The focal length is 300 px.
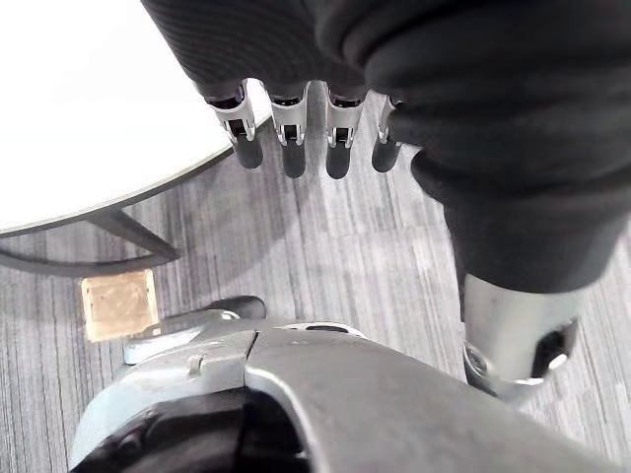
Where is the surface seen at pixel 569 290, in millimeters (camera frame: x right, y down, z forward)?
(52, 9, 64)

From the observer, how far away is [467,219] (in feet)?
0.21

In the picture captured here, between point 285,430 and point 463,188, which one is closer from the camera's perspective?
point 463,188

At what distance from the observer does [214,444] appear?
96 mm

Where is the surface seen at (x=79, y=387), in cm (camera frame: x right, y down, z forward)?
(-44.4, 25.8, 54.0)

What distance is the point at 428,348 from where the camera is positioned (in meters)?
0.62

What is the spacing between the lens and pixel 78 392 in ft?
1.77

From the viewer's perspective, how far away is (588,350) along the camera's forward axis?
0.72 m

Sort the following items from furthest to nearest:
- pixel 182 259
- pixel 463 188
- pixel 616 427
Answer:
pixel 616 427
pixel 182 259
pixel 463 188

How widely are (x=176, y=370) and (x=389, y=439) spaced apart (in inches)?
3.44

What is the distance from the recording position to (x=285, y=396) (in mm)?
97

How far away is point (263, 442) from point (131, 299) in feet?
1.86

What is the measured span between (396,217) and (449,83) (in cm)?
60.4

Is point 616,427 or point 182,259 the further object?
point 616,427

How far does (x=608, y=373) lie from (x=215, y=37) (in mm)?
1046

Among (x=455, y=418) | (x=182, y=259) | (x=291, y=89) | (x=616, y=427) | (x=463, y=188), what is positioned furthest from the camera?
(x=616, y=427)

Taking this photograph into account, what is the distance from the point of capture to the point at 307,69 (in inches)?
3.34

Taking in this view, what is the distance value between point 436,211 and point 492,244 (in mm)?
644

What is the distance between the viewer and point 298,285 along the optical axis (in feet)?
1.87

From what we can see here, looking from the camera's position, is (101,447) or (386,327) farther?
(386,327)

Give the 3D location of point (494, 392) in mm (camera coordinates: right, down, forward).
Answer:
(49, 43, 87)

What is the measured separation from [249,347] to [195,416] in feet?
0.10

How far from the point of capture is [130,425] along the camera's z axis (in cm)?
10.2
